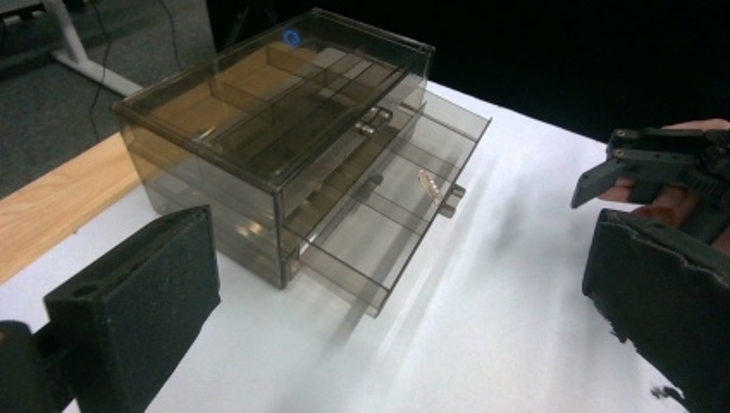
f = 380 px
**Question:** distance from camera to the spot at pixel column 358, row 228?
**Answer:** 0.329 m

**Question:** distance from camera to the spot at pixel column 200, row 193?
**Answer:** 0.249 m

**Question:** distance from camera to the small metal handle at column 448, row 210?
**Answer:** 0.293 m

